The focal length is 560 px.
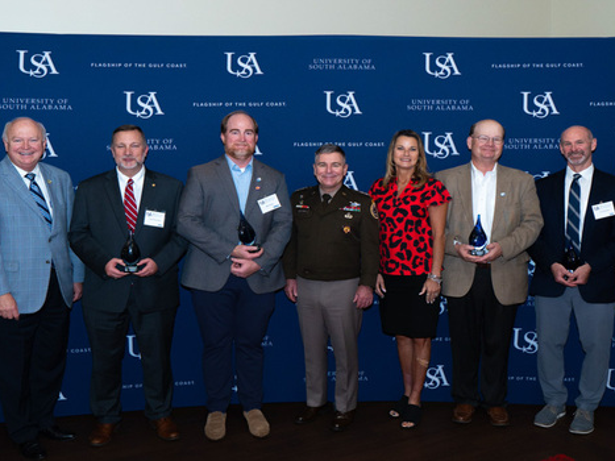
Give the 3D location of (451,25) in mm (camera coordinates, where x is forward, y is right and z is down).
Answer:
(5255, 1347, -1922)

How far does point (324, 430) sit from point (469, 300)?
1.20 meters

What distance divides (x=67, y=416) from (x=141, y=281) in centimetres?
135

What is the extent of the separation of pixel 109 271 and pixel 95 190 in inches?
18.8

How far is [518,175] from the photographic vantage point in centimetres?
344

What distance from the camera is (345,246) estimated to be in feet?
10.9

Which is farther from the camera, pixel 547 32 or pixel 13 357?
pixel 547 32

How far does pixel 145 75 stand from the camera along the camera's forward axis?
383 cm

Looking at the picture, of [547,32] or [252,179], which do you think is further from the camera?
[547,32]

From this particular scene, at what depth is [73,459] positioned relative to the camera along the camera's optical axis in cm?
312

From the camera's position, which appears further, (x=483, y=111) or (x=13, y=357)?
(x=483, y=111)

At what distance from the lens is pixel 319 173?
333 cm

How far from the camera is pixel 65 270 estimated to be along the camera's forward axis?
3.24 m

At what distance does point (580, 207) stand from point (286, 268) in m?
1.83

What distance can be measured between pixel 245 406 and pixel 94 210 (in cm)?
149

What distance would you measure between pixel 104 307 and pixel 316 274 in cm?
123

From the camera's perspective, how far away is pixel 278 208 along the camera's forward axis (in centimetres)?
335

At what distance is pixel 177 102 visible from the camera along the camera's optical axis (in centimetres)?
387

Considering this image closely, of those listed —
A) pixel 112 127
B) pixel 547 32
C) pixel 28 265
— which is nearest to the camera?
pixel 28 265

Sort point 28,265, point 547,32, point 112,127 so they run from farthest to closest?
point 547,32, point 112,127, point 28,265

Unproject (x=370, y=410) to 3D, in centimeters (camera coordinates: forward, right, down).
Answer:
(386, 44, 124)

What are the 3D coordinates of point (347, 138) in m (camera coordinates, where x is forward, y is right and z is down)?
(3.98, 0.28, -0.65)

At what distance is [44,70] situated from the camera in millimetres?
3729
